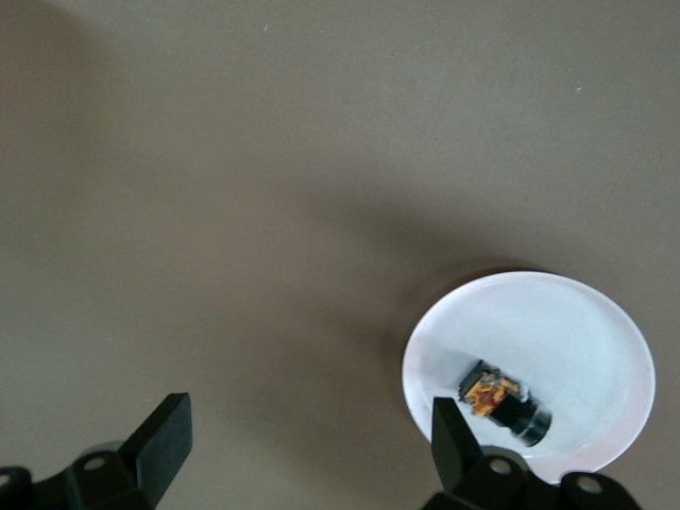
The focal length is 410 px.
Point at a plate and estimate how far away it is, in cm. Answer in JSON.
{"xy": [546, 328], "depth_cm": 32.1}
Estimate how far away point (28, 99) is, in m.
0.393
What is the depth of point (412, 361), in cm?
34.8
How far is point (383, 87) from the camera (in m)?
0.315
